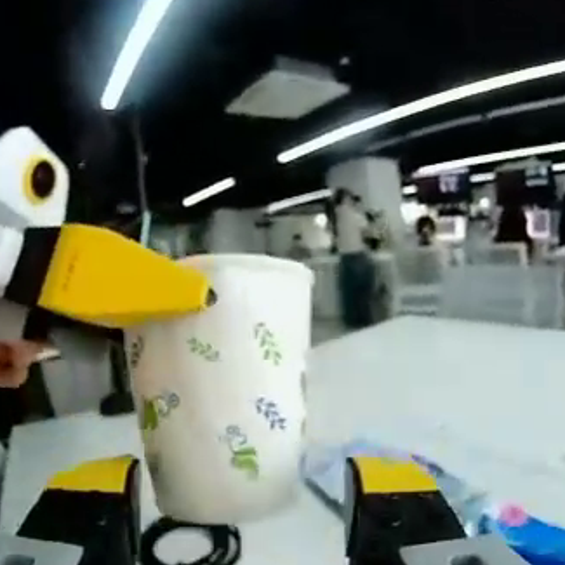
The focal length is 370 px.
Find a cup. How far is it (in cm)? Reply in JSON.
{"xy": [219, 372], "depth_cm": 10.4}
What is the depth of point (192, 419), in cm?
10.4
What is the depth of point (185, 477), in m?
0.104
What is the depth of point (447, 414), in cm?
47.6
